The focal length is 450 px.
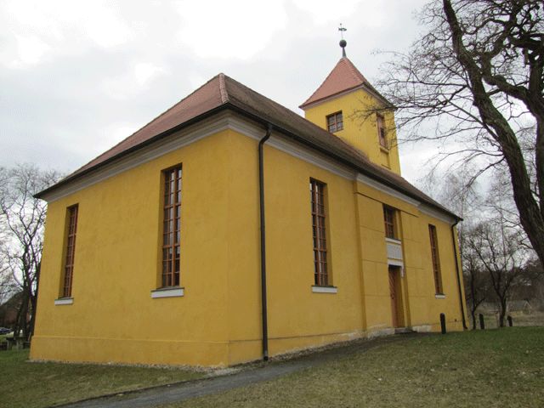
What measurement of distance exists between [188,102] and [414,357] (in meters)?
10.7

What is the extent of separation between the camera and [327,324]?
12312 millimetres

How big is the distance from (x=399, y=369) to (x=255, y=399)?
2944 mm

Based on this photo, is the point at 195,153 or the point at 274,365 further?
the point at 195,153

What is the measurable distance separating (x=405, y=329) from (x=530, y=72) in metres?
10.6

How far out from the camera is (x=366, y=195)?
15.6 m

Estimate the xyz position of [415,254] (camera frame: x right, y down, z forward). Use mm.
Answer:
(5942, 2098, 18562)

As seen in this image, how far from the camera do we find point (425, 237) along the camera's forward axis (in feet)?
66.4

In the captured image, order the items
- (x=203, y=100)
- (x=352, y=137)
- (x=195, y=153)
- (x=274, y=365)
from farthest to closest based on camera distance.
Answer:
(x=352, y=137)
(x=203, y=100)
(x=195, y=153)
(x=274, y=365)

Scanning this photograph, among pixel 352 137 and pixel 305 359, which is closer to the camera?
pixel 305 359

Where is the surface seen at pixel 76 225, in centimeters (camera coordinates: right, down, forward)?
(-674, 75, 1545)

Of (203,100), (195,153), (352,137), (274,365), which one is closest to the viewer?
(274,365)

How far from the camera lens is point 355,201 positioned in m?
15.1

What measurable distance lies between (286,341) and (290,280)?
58.1 inches

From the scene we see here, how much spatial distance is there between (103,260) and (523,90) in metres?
11.7

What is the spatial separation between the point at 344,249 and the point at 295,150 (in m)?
3.58

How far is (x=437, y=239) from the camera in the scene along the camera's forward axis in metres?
22.1

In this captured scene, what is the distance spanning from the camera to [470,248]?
36312mm

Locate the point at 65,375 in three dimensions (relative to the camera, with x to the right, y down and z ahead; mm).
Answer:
(-5118, 4253, 11109)

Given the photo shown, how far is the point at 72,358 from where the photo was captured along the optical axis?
13633mm

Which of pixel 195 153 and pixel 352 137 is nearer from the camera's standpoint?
pixel 195 153

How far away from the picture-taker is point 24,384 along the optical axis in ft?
35.0

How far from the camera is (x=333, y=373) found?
26.0 ft
